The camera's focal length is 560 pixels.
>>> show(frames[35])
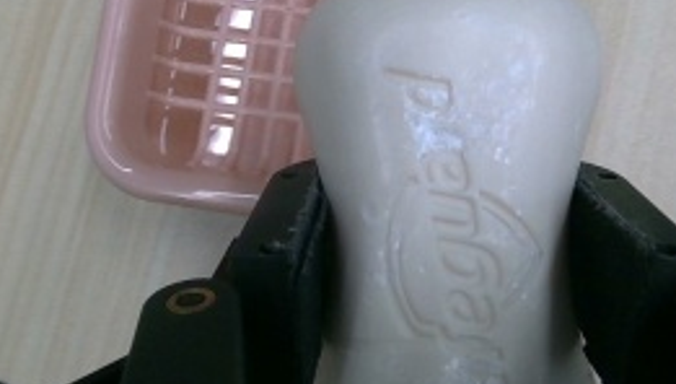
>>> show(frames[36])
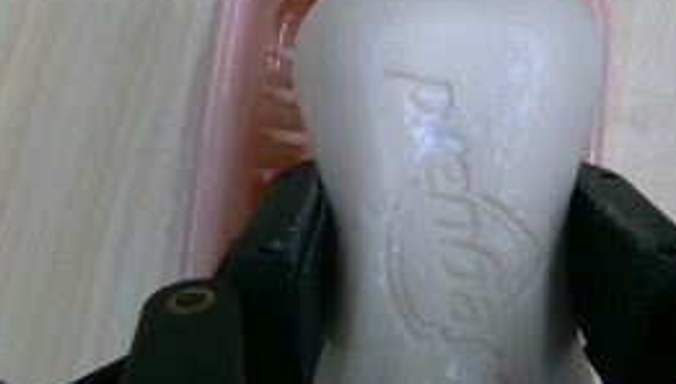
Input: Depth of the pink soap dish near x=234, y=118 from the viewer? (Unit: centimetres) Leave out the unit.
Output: 12.4
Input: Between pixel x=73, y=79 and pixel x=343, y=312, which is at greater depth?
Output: pixel x=73, y=79
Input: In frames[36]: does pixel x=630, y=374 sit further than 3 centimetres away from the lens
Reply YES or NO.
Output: YES
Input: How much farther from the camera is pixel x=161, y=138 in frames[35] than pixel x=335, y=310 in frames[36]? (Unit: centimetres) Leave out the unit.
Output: 7.5
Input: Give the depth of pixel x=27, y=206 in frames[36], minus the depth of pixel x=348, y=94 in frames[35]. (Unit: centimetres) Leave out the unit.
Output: 8.2
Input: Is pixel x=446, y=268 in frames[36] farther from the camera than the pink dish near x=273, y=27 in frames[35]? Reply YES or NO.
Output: NO
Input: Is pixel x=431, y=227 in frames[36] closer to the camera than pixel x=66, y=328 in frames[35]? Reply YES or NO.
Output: YES
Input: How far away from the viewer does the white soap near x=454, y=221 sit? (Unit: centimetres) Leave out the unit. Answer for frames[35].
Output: 7.3
